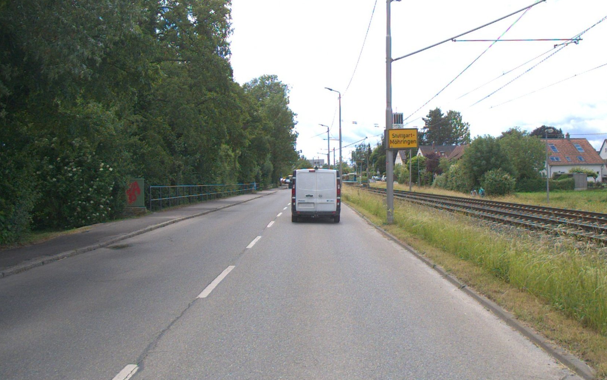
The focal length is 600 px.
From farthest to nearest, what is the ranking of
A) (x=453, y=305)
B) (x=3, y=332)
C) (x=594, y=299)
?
(x=453, y=305), (x=3, y=332), (x=594, y=299)

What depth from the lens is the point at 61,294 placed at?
8.62 metres

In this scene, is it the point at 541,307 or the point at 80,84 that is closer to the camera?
the point at 541,307

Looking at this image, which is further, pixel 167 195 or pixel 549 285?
pixel 167 195

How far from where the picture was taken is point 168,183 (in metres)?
33.7

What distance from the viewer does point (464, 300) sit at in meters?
7.68

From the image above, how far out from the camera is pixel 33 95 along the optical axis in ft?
46.3

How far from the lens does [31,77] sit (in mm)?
17174

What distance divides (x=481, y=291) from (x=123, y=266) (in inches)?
262

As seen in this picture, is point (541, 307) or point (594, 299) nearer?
point (594, 299)

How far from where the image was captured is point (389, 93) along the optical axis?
19.8 m

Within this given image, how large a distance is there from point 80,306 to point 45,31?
690 centimetres

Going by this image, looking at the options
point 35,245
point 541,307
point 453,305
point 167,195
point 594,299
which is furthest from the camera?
point 167,195

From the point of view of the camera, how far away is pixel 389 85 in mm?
19826

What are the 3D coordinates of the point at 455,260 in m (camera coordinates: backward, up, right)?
(-10.49, -1.19, 2.70)

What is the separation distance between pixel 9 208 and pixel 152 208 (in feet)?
44.8

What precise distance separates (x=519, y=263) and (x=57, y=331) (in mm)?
5912

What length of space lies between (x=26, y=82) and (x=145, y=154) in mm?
14804

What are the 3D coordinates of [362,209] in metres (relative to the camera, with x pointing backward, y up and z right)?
(-30.09, -0.94, 3.00)

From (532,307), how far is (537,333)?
885 millimetres

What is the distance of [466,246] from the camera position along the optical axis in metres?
11.1

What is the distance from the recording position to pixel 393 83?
19935 mm

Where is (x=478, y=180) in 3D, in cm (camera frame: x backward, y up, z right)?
(-7454, 114, 2211)
